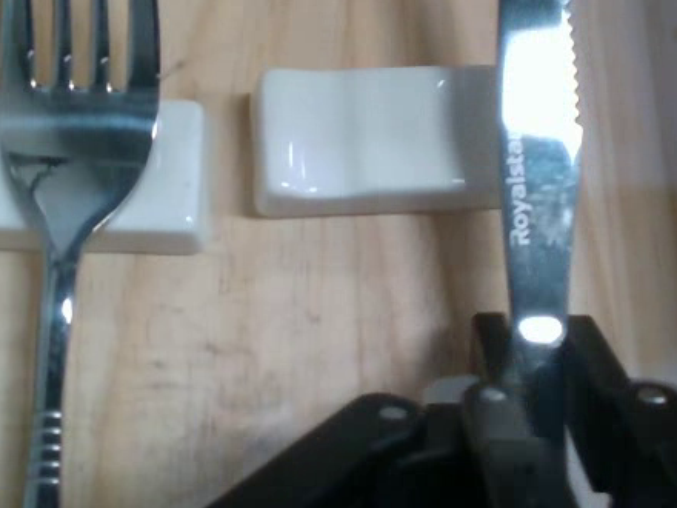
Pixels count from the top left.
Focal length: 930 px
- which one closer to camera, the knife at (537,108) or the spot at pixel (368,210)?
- the knife at (537,108)
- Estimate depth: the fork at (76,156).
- 20.2 centimeters
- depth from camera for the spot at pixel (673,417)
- 13.2 centimeters
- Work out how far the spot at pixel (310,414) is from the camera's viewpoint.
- 21.4 centimeters
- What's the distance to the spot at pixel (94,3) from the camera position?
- 20.9 centimeters
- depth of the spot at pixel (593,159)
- 23.5 centimeters
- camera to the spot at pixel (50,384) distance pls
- 20.1 centimeters
